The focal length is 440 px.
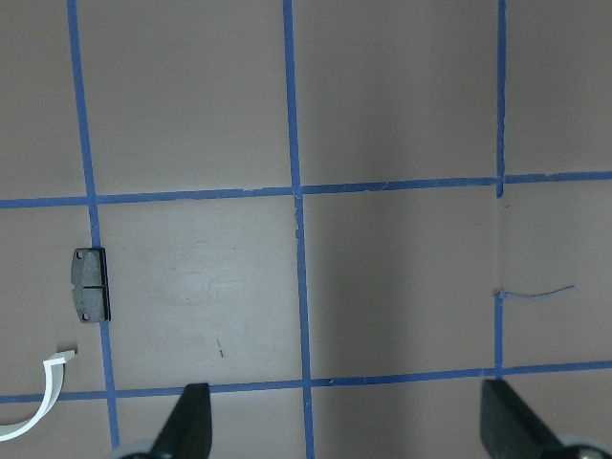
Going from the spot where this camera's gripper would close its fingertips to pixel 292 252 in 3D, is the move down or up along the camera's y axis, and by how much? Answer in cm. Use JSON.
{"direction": "up", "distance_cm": 3.2}

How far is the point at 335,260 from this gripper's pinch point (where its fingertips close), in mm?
375

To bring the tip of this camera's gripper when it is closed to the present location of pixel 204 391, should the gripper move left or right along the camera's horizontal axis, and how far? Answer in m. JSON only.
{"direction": "left", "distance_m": 0.045}

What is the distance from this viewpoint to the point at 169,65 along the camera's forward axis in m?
0.502

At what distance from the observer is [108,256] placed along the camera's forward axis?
20.66 inches

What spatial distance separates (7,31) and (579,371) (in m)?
0.792

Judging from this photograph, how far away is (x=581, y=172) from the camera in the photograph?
53.1 cm

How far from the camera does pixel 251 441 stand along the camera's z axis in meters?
0.558

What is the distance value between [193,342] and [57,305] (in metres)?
0.167

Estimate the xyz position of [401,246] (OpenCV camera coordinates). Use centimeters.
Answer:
(11.2, 1.8, 53.4)

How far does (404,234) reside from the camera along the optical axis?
533 mm

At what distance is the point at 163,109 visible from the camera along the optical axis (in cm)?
50.7

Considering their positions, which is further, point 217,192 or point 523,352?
point 523,352

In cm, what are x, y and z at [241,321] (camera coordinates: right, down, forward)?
(-8.2, 11.0, 53.9)

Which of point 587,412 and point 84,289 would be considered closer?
point 84,289

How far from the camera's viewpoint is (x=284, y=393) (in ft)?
1.809

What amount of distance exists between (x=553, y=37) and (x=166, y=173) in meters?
0.475

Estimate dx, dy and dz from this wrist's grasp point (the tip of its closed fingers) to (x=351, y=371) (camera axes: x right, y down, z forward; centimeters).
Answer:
(4.1, 11.7, 39.1)

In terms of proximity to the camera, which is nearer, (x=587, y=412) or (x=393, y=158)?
(x=393, y=158)

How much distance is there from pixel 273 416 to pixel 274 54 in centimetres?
43.5

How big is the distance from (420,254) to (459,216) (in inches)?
2.57

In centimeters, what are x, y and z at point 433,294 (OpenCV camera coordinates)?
(15.3, 7.7, 54.3)

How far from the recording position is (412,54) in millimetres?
509

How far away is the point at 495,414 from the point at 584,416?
55.8cm

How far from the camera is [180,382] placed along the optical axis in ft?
1.791
